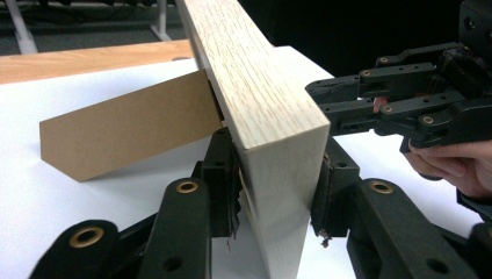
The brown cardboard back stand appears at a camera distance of 20.3 cm.
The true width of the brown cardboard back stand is 5.4 cm.
